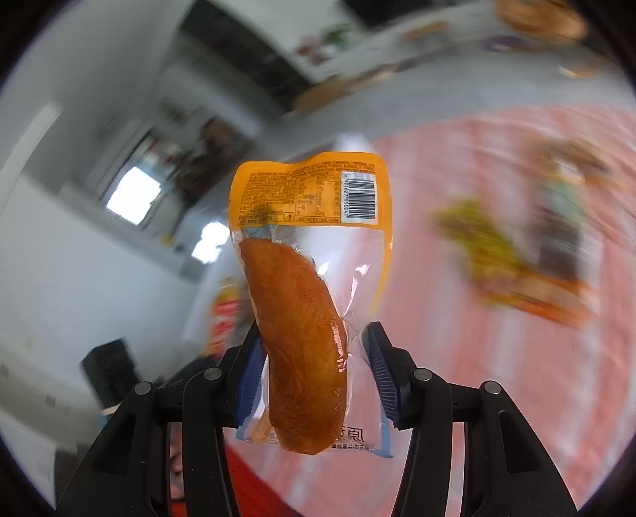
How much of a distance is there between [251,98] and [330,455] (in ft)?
13.894

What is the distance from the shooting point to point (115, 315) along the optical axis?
5.202 feet

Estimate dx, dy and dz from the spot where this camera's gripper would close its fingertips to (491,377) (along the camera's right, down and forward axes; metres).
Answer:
(0.179, 0.079, 0.053)

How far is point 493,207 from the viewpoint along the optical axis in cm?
25.7

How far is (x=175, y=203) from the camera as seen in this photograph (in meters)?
3.974

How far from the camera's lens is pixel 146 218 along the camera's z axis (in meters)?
3.524

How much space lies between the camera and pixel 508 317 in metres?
0.196

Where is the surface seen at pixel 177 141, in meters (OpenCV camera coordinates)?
(-2.617, -2.333, 3.742)

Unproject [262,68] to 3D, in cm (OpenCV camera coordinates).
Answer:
(-67.8, -250.1, 237.5)

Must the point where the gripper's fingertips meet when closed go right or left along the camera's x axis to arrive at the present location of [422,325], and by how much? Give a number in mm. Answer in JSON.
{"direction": "right", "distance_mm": 127}

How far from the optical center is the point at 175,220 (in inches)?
155.12

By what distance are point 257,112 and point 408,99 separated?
287.5 centimetres

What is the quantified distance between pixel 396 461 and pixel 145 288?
230.8 cm

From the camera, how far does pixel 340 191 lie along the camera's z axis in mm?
107

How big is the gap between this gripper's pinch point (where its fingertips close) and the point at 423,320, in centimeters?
19.2

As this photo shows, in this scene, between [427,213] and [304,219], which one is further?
[427,213]

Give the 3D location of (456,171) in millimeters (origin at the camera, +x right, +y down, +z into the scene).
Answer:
(222, -145, 321)

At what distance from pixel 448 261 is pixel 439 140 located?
0.818ft

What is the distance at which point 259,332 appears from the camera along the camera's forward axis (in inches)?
3.76

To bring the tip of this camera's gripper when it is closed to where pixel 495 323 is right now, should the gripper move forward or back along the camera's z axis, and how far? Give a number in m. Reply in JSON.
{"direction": "forward", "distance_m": 0.076}

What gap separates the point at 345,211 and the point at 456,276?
0.226m

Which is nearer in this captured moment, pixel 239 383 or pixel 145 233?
pixel 239 383

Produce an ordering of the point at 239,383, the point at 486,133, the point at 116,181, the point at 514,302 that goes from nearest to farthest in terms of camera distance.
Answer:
the point at 239,383, the point at 514,302, the point at 486,133, the point at 116,181

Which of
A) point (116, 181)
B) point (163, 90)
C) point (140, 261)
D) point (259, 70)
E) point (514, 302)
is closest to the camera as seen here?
point (514, 302)

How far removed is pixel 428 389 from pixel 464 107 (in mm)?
1646

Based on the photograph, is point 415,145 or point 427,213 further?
point 415,145

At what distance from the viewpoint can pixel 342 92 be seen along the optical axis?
221.4cm
